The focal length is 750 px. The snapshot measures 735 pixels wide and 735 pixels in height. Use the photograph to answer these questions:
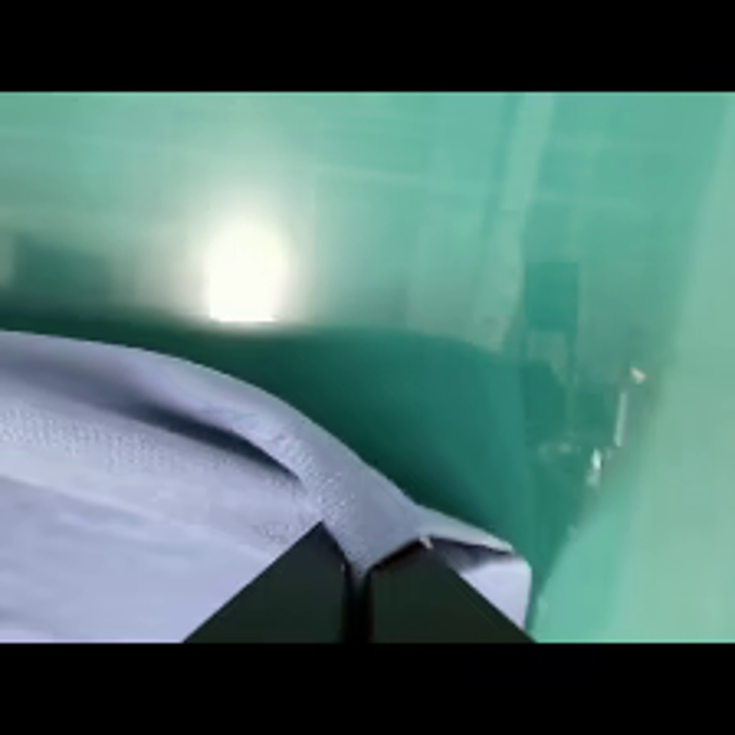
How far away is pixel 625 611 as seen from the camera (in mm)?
259

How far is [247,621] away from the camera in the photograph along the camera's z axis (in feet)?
0.360

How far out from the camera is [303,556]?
0.135 metres

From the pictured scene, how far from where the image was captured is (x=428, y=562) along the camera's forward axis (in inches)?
5.21

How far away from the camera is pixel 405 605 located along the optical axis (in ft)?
0.379

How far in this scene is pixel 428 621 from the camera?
10.9cm
